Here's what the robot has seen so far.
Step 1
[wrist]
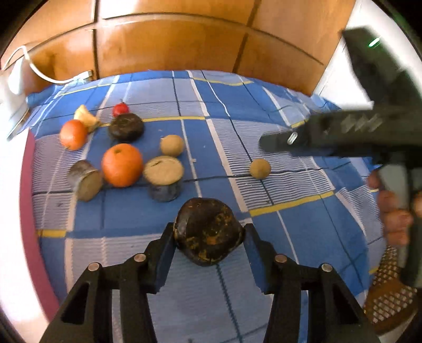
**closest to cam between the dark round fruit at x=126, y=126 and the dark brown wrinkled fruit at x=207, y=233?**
dark brown wrinkled fruit

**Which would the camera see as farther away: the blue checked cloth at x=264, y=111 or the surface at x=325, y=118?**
blue checked cloth at x=264, y=111

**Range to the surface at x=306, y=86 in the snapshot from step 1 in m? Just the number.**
0.475

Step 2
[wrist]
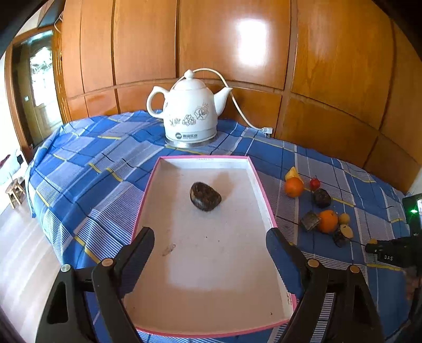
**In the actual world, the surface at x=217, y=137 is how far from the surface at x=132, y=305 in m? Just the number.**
0.440

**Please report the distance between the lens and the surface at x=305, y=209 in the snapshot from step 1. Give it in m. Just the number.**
0.173

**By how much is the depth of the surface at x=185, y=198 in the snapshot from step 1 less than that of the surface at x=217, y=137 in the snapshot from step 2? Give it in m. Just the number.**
0.306

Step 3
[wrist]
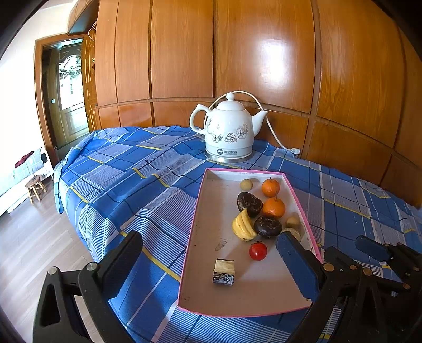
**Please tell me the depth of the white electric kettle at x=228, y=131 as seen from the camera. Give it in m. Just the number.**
0.414

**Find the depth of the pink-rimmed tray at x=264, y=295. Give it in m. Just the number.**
0.163

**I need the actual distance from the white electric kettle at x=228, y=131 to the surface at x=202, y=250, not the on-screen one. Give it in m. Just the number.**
0.309

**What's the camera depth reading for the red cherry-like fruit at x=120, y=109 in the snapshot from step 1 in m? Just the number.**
0.182

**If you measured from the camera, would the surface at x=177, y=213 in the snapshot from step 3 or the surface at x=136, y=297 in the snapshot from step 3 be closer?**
surface at x=136, y=297 in the snapshot from step 3

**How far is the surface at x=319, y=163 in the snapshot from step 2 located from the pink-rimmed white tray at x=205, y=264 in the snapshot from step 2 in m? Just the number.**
0.416

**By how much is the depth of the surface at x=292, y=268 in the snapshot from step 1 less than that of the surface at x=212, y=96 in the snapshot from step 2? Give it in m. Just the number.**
0.304

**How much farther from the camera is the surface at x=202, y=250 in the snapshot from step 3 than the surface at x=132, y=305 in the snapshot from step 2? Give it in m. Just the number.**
0.091

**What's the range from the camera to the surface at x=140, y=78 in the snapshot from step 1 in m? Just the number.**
0.273

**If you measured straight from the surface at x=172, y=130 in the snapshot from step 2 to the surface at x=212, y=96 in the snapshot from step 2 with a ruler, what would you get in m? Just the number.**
0.134

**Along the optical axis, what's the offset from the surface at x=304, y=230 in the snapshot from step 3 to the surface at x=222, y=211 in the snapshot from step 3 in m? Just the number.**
0.068

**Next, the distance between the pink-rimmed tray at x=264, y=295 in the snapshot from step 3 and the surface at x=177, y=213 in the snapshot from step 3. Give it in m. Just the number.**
0.197

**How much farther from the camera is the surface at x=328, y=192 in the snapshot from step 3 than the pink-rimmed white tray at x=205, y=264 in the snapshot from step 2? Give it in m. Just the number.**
0.163

